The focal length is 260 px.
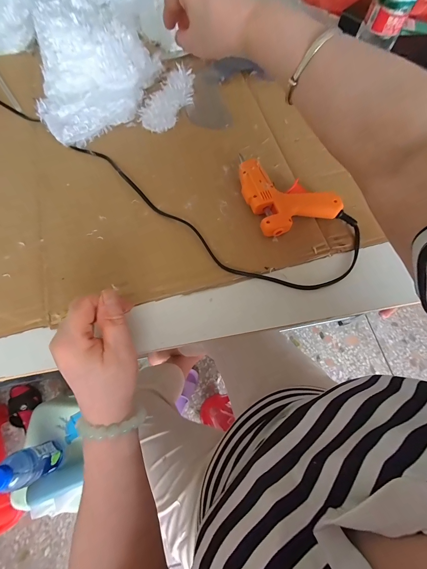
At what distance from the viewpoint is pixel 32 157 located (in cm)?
36.9

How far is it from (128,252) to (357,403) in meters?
0.283

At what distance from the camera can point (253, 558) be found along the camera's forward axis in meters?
0.167

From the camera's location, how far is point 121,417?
22.4 cm

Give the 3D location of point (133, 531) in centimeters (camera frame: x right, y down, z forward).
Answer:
(-6.9, 21.3, 22.4)

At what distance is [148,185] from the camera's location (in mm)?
362

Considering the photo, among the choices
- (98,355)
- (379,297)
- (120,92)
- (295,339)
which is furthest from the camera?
(295,339)

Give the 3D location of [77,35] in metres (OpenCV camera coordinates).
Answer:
(-0.185, -0.340, 0.355)

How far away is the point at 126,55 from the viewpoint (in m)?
0.377

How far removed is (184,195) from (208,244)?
3.28 inches

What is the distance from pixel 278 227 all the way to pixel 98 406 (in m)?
0.263

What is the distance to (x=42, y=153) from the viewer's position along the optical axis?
1.223 ft

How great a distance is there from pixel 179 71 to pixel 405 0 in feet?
1.191

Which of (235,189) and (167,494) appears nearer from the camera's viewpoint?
(235,189)

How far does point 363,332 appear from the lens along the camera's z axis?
108.7 cm

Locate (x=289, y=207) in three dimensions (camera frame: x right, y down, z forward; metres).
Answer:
(0.094, -0.096, 0.323)

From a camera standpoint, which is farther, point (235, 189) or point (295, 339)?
point (295, 339)

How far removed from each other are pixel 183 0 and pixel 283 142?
20.6 cm

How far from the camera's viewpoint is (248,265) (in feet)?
1.050

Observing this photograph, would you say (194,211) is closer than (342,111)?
No

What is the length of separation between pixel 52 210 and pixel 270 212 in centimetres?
28.2

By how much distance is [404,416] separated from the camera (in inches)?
7.03

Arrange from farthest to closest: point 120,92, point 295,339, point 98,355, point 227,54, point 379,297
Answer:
point 295,339
point 120,92
point 379,297
point 227,54
point 98,355
